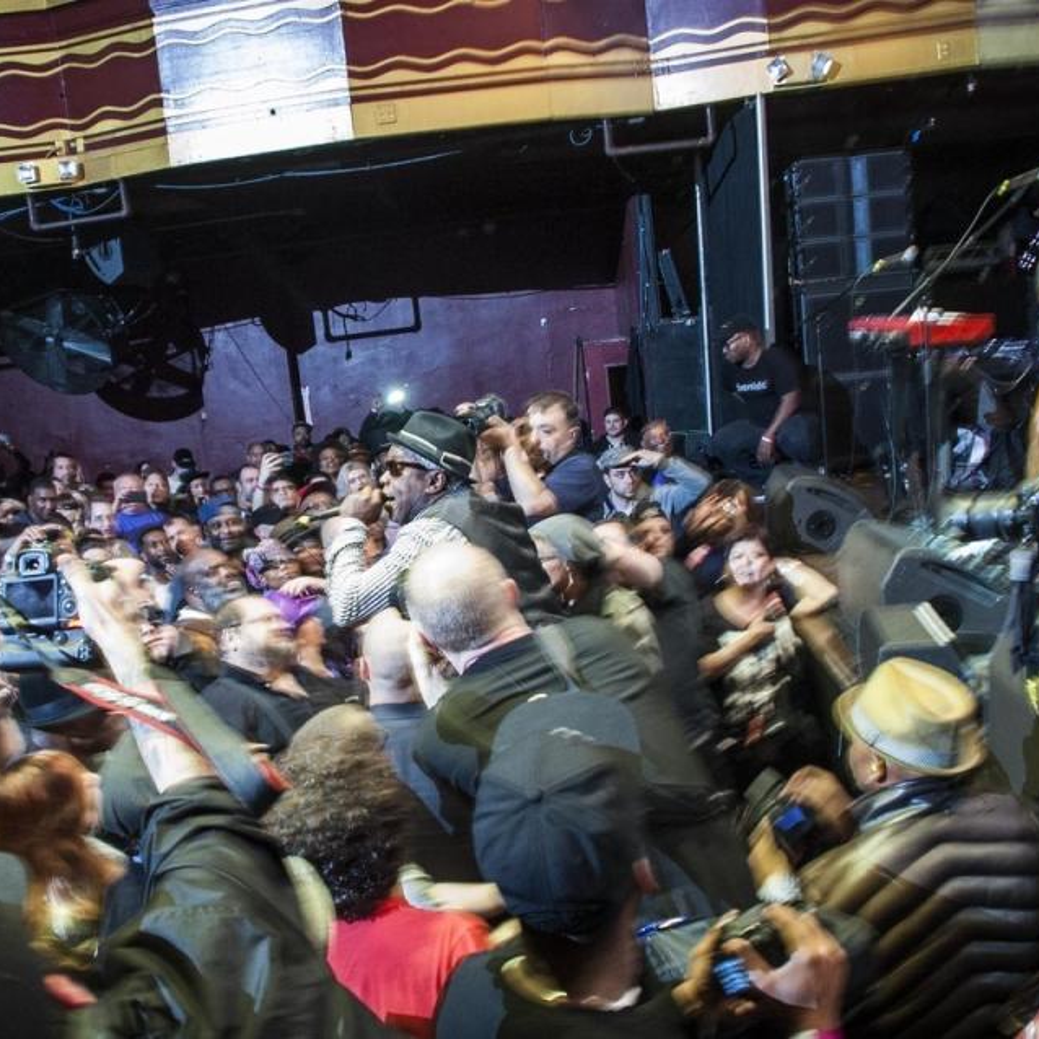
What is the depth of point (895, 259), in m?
6.340
